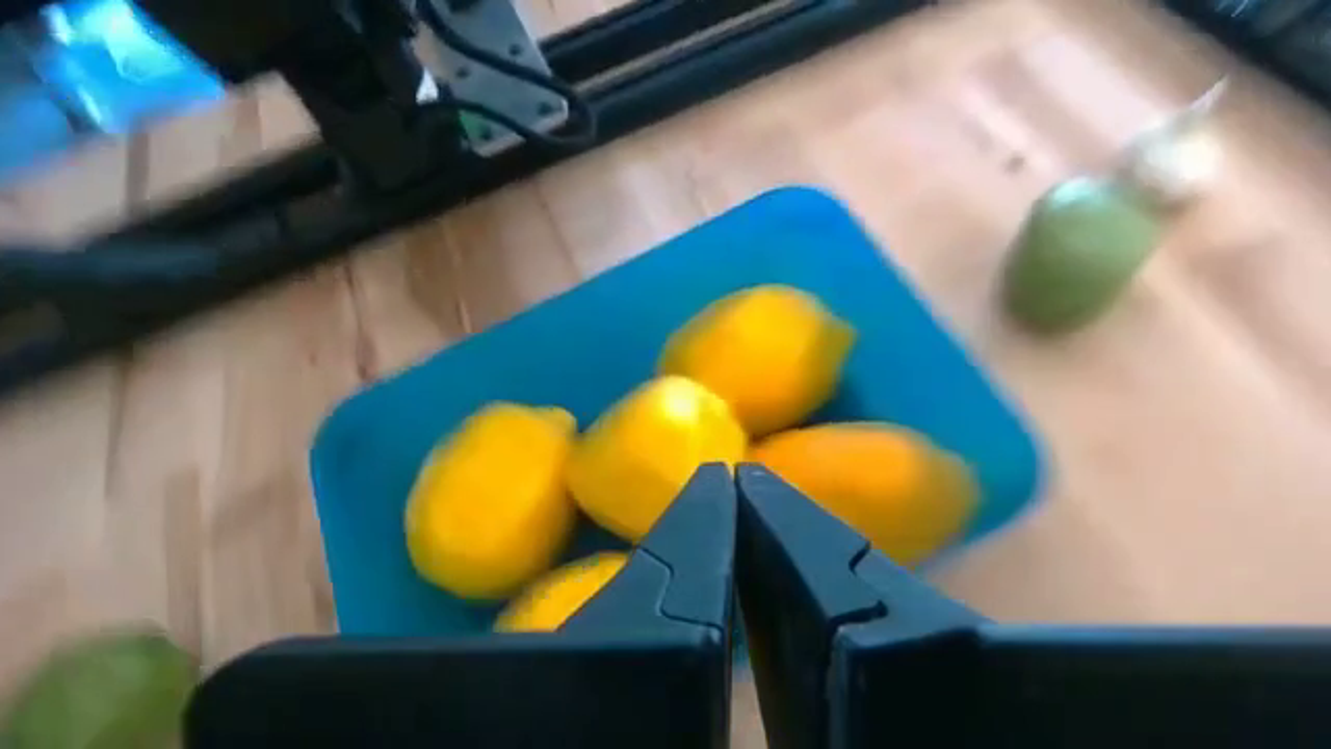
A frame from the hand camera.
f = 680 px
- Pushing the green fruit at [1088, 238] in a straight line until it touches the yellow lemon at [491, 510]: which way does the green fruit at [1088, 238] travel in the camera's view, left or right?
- left
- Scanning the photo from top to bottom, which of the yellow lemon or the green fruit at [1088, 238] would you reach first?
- the green fruit
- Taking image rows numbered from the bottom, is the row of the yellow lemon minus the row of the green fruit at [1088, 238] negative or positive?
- negative
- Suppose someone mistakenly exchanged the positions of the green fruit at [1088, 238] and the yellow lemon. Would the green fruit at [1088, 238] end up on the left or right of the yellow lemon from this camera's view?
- left
